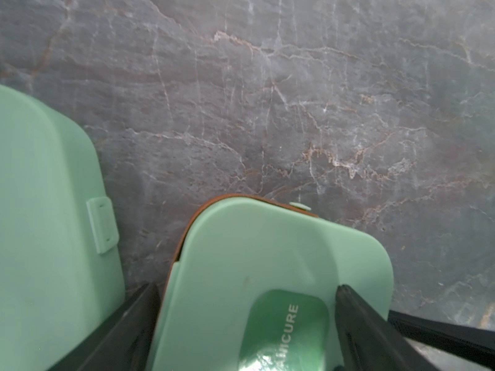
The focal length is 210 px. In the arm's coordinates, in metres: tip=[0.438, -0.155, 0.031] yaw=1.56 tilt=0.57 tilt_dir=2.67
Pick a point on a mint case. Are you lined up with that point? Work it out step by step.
Mint case: at (267, 250)
Where the gripper would land: (244, 297)
Offset right in the picture ≈ 0.008 m
Offset up in the picture ≈ 0.021 m
Picture right, in the arm's axes = (cos(yaw), sin(yaw)) = (cos(1.56), sin(1.56)) = (0.011, 1.000)
Picture up, in the arm's axes = (-sin(yaw), cos(yaw)) = (-1.000, 0.011)
Move = offset right * picture right + offset up * picture up = 0.008 * (0.011, 1.000) + 0.021 * (-1.000, 0.011) = (-0.021, 0.008) m
New position = tip + move = (0.438, -0.155) + (-0.021, 0.008) = (0.417, -0.147) m
Distance to move = sqrt((-0.021)^2 + 0.008^2) = 0.022 m
Lined up (within 0.02 m)? 0.022 >= 0.02, so no
